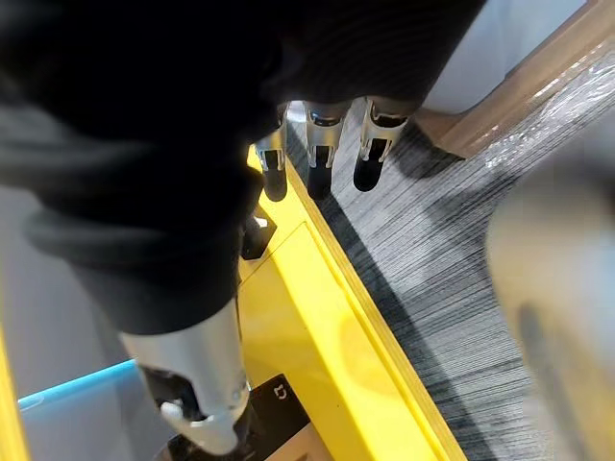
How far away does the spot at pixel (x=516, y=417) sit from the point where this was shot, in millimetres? 479 mm or so.
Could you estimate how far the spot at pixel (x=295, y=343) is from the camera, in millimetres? Around 541 mm.
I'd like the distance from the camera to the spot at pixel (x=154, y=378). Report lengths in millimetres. That's 80 mm.
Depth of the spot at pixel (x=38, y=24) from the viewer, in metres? Estimated at 0.036 m.
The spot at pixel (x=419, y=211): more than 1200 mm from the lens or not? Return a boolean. False
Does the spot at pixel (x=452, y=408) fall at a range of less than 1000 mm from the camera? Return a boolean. True
